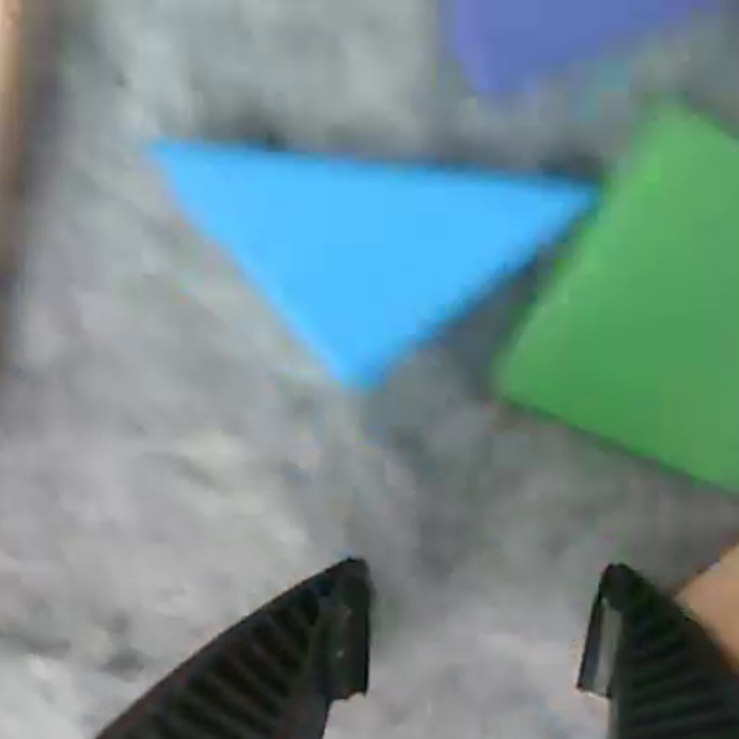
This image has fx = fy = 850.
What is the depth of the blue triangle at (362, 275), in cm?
9.1
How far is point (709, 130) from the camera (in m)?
0.09
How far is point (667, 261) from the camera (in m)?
0.09
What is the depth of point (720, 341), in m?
0.10
